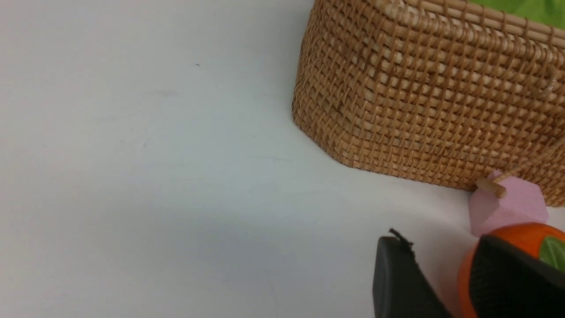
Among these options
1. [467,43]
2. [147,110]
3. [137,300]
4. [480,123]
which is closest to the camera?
[137,300]

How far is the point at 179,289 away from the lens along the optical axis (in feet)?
0.67

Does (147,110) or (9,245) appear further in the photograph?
(147,110)

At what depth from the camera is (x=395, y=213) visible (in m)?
0.28

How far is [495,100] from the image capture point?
0.819 feet

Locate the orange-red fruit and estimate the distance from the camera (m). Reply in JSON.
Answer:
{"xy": [520, 234], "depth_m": 0.240}

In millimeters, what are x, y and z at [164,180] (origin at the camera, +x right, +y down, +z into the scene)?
(-76, 11, 253)

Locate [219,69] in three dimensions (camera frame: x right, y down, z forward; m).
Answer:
(-0.057, -0.085, 0.355)

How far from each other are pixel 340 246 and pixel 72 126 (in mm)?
194

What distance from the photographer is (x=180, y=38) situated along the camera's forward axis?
1.237ft

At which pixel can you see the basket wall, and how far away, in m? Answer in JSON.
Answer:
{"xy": [433, 102], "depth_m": 0.253}

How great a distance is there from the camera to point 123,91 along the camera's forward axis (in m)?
0.30

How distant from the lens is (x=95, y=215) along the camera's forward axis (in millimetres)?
225

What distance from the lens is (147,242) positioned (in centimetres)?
22.0

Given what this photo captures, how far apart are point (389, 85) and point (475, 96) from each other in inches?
2.14

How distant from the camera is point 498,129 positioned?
265 millimetres

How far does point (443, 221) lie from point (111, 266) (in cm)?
21.6

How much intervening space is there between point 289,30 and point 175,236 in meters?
0.29
